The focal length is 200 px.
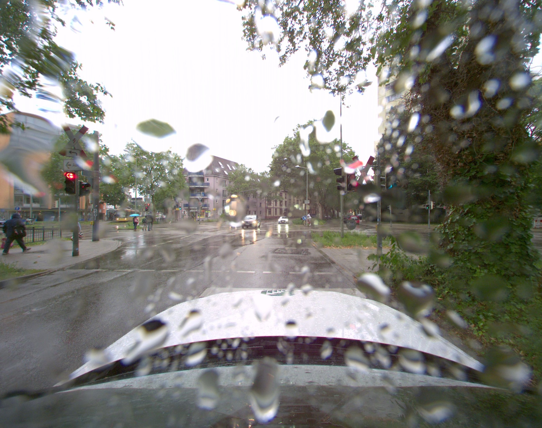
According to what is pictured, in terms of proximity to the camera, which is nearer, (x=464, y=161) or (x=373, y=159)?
(x=373, y=159)

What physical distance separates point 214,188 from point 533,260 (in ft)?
176

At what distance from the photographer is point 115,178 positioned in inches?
1234

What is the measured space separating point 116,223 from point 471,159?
59793 millimetres

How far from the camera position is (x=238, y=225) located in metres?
29.9

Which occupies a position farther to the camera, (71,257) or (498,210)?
(498,210)

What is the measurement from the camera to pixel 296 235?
27.6 metres

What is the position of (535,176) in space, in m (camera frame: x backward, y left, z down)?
(-20.58, -26.49, -3.59)

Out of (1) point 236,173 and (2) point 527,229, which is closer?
(2) point 527,229

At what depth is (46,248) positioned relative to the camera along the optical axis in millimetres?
9641

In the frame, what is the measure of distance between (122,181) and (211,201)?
23554mm

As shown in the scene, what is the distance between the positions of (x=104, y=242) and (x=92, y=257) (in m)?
4.87

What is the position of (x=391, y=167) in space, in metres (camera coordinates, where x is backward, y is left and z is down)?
(-6.75, -3.87, -1.50)

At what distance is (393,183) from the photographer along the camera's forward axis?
677 centimetres

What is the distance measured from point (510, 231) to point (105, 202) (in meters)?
31.2

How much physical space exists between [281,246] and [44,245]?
12877mm

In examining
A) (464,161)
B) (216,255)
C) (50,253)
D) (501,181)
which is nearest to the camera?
(216,255)

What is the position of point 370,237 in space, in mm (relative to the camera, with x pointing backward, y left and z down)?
(-10158, -4775, 1216)

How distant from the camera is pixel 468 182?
2425 centimetres

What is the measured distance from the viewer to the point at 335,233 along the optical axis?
11.7 m

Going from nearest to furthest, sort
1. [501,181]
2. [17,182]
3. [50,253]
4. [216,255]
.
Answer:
1. [216,255]
2. [50,253]
3. [501,181]
4. [17,182]

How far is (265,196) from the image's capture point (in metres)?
64.8

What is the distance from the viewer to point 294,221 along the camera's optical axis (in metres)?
32.8
